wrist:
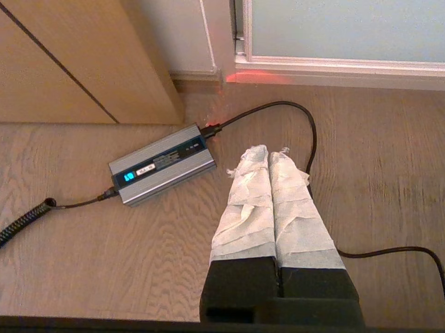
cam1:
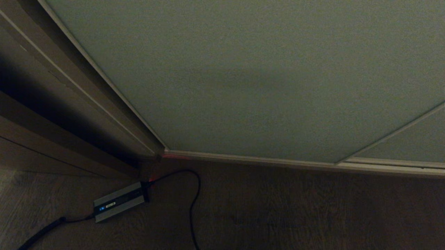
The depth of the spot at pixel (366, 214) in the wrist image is 65.4 cm.
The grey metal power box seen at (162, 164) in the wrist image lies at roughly 68.6 cm from the camera.
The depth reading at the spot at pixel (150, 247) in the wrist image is 69.0 cm.
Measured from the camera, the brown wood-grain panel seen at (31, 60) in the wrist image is 52.5 cm away.
